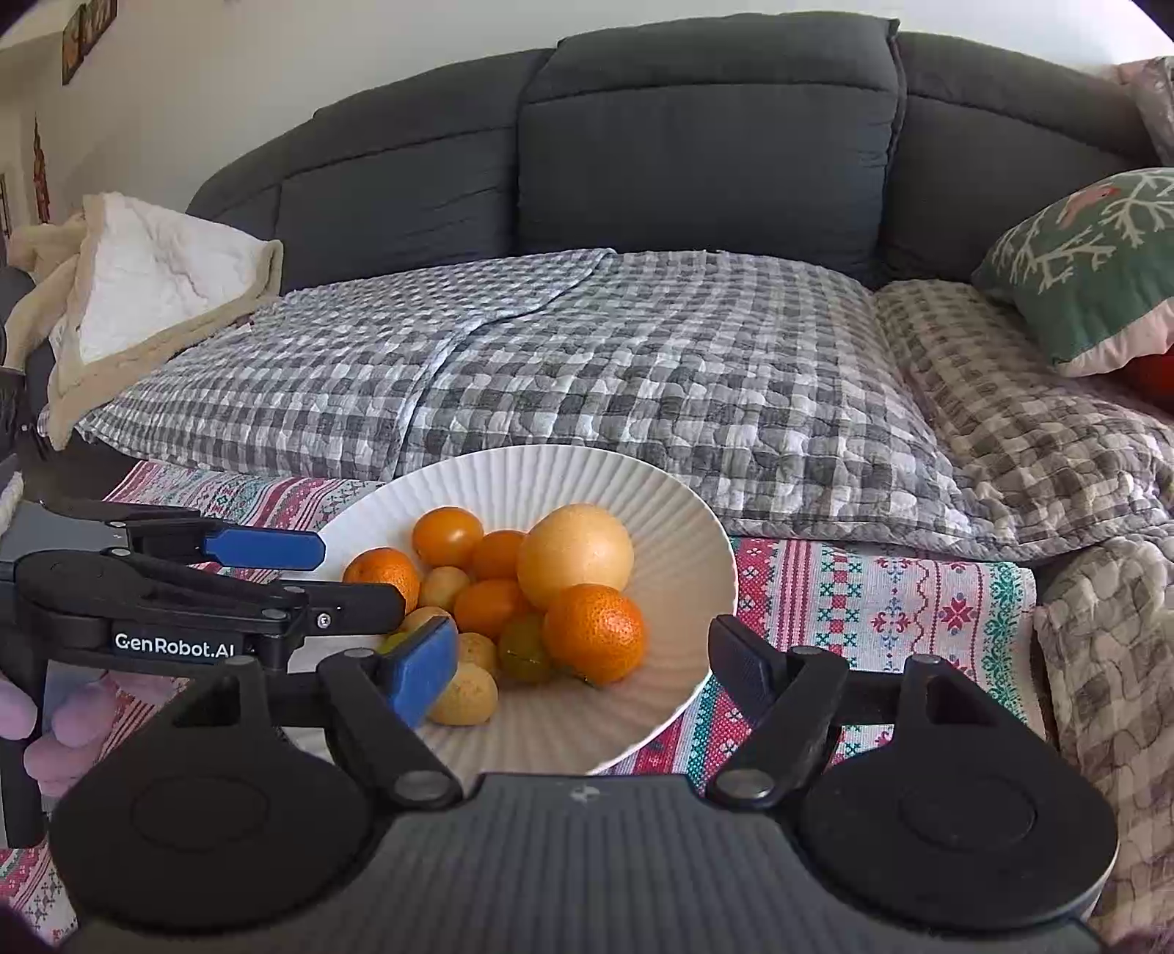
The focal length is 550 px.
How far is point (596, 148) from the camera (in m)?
0.681
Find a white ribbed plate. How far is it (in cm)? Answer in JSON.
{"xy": [564, 726], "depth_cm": 18.0}
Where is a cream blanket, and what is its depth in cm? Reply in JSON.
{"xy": [136, 279], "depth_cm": 85.9}
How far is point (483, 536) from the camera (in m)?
0.266
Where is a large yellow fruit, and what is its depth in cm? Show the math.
Position in the image: (577, 544)
Opposite edges: (517, 566), (630, 538)
Size in the image = sqrt((630 - 517)^2 + (566 - 538)^2) = 116 px
Real size ≈ 4.8 cm
Distance = focal length * real size / size in the image = 550 * 4.8 / 116 = 22.8 cm
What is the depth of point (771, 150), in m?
0.575
